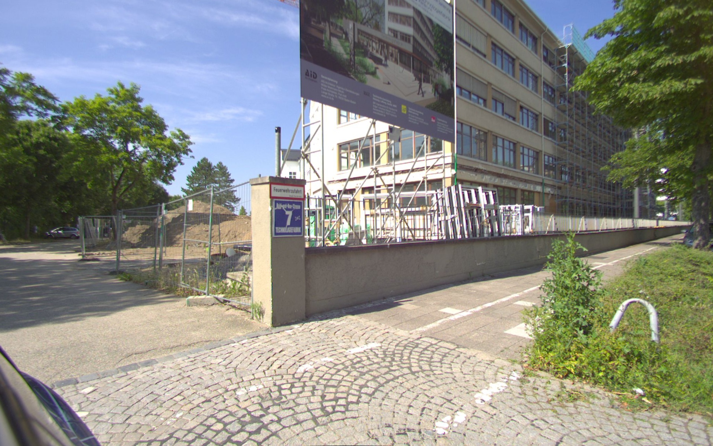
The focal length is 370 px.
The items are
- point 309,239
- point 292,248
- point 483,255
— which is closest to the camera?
point 292,248

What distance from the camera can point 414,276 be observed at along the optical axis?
7.23 meters

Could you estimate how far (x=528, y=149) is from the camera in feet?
119

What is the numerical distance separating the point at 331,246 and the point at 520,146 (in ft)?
111

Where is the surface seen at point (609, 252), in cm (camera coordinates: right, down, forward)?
(1270, 147, 1816)

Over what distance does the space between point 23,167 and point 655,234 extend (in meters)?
50.8

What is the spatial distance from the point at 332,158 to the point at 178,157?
13125 mm

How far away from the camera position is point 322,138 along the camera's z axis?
640 centimetres

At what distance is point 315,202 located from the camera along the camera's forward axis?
18.6 feet

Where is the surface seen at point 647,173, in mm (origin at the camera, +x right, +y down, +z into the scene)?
(18823, -2979, 23501)

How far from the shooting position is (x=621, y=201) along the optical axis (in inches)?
2440

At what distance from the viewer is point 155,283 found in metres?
8.76

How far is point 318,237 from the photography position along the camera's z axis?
6.40m

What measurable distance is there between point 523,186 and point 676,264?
29.8m

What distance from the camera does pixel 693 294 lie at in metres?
5.60

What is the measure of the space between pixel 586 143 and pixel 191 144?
157ft

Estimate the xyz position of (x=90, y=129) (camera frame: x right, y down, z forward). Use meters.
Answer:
(-17.95, -6.15, 25.58)

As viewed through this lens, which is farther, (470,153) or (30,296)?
(470,153)

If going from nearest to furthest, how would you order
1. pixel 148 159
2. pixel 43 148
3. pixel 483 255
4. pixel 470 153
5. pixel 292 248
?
pixel 292 248 → pixel 483 255 → pixel 148 159 → pixel 470 153 → pixel 43 148

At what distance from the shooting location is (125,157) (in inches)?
990

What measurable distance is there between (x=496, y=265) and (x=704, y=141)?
6.44 meters

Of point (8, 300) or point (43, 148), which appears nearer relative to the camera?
point (8, 300)

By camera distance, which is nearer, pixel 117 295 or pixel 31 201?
pixel 117 295
